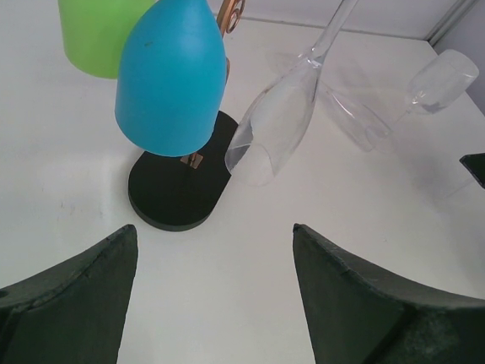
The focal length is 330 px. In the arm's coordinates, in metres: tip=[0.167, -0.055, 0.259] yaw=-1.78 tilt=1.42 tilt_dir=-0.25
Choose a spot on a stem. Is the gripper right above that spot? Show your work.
Stem: at (315, 52)
Where the gripper would land: (161, 324)
Gap right in the image ≈ 0.068 m
Gap up in the image ≈ 0.134 m
Image right, in the arm's axes = (cos(yaw), sin(yaw)) = (cos(-1.78), sin(-1.78)) = (-0.208, -0.978)
Image up, in the arm's axes = (-sin(yaw), cos(yaw)) = (0.978, -0.208)
Move = gap right · image right + gap up · image up = 0.068 · (-0.208, -0.978) + 0.134 · (0.978, -0.208) = (0.117, -0.094) m
Goal = tip + move = (0.167, -0.055) + (0.117, -0.094) = (0.284, -0.149) m
Distance to move = √(0.117² + (-0.094)²) = 0.150 m
Lined up (within 0.02 m)? 0.150 ≥ 0.02, so no
